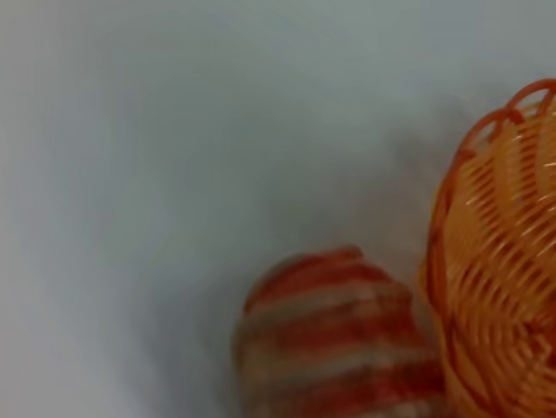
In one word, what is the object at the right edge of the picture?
Basket
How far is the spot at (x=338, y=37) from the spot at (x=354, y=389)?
6.2 in
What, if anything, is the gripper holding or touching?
No gripper fingers are clearly visible, so it cannot be determined whether anything is being held or touched.
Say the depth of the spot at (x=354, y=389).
8.6 in
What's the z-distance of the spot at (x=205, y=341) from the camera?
9.8 in
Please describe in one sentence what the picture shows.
The picture shows a blurry, rounded object with red and beige stripes beside a partly visible orange woven basket on a plain, pale grey surface.
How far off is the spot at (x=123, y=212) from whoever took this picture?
10.1 in
